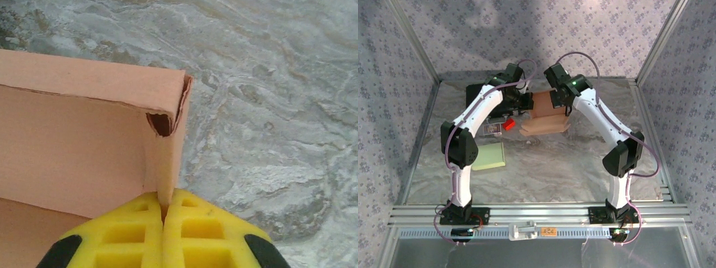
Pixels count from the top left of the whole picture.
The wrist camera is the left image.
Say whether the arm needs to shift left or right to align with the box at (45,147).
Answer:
From what I can see, left.
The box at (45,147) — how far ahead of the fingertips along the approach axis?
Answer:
4.9 cm ahead.
